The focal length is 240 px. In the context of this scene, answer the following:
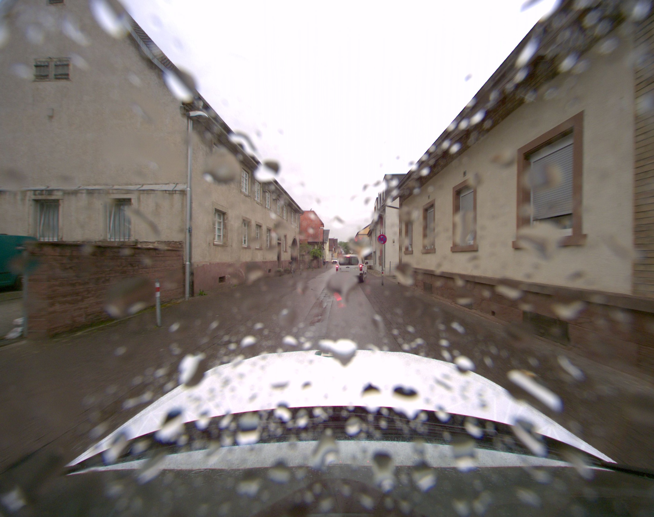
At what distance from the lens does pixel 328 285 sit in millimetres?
15571

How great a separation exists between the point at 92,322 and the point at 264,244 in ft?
39.5

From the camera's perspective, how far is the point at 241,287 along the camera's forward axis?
12002 mm

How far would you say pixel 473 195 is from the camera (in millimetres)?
6769

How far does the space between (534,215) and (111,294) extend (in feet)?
30.2

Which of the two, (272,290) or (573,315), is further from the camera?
(272,290)

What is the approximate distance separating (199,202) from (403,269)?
1052 cm

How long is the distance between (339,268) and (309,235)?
2564cm

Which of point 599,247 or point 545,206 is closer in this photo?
point 599,247

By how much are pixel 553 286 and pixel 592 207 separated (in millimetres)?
1350

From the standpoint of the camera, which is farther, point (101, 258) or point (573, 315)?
point (101, 258)

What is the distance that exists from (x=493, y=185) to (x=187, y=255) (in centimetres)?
928

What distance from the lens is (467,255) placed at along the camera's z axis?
7.09 m

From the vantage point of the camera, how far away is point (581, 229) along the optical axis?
381 cm

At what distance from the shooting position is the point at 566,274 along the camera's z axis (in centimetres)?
405

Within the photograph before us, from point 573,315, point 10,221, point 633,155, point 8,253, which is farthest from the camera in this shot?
point 10,221

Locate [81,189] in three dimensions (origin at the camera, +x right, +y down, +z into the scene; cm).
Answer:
(-911, -243, 891)

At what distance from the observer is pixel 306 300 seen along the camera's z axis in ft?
29.4

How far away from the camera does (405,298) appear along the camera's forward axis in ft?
30.9

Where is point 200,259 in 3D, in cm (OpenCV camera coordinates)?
(-507, 9, 943)

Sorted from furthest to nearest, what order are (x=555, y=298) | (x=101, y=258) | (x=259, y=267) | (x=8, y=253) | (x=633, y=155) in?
(x=259, y=267)
(x=8, y=253)
(x=101, y=258)
(x=555, y=298)
(x=633, y=155)

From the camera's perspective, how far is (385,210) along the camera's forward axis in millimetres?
23502

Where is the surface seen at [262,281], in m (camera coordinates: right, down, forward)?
(-4.33, 1.51, 15.23)
